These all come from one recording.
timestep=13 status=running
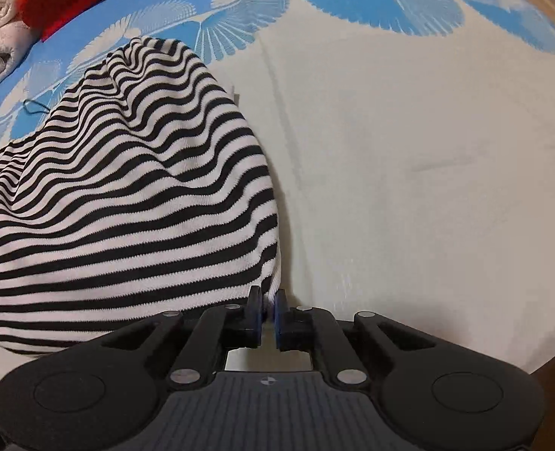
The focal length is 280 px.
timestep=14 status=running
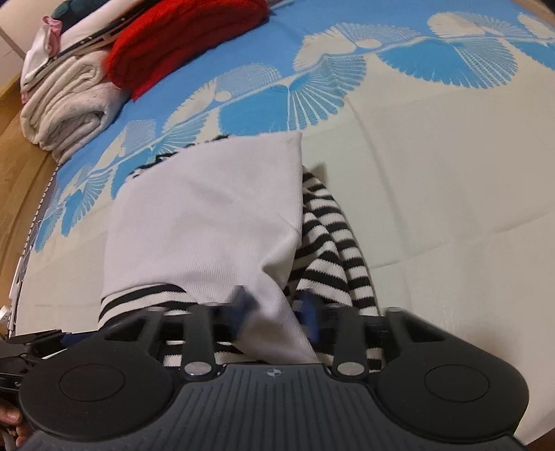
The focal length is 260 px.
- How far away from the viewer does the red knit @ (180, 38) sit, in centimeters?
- 60.4 cm
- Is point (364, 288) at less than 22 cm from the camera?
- yes
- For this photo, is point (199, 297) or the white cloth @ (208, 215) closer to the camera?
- point (199, 297)
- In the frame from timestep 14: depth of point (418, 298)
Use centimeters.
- 16.8 cm
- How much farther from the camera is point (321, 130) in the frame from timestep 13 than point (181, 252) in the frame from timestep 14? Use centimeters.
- 6.7 cm
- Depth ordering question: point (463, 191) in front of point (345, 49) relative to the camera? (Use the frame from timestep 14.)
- yes
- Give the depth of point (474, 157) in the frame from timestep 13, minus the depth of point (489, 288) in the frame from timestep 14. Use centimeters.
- 5.8 cm
